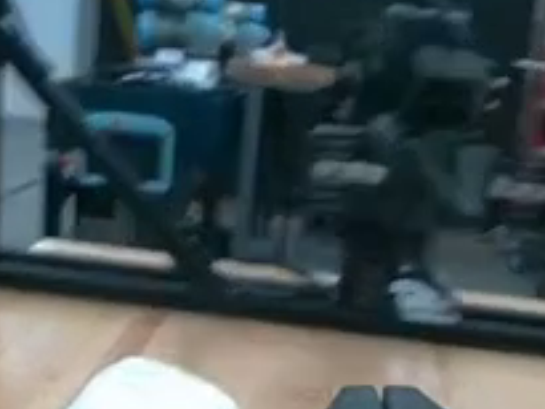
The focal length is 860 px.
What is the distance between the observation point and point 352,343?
2.424 feet

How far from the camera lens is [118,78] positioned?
2.84 m

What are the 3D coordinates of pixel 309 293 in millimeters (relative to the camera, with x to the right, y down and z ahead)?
(35, 83, 798)

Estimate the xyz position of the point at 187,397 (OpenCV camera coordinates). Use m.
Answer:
(-0.044, 0.101, 0.447)

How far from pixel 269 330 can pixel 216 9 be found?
2138mm

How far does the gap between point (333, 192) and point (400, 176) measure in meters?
0.05

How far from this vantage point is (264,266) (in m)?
0.86

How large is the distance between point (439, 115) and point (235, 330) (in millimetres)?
266

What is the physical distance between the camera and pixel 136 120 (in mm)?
2790

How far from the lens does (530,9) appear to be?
4.61 metres

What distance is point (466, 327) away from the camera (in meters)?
0.77

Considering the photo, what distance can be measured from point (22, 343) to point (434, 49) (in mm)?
375

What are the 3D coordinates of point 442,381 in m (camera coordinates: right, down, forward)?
(0.135, 0.140, 0.675)

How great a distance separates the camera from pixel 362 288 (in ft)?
2.50

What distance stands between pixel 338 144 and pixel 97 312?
29.1cm

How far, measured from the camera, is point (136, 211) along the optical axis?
30.90 inches

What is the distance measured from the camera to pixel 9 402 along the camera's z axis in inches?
21.98
